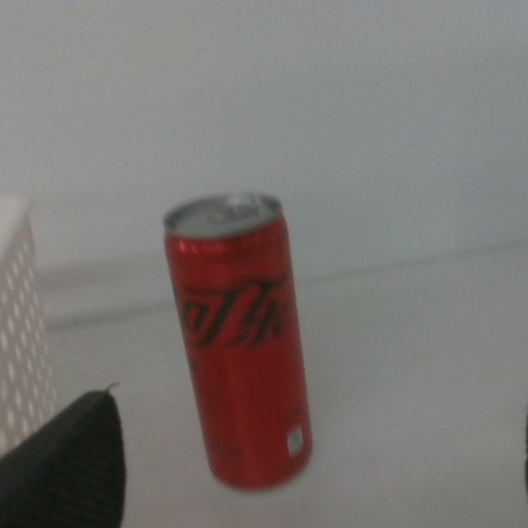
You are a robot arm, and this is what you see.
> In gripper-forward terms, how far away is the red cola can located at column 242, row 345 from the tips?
Roughly 6.5 in.
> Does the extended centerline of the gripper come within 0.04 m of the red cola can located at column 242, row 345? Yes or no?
no
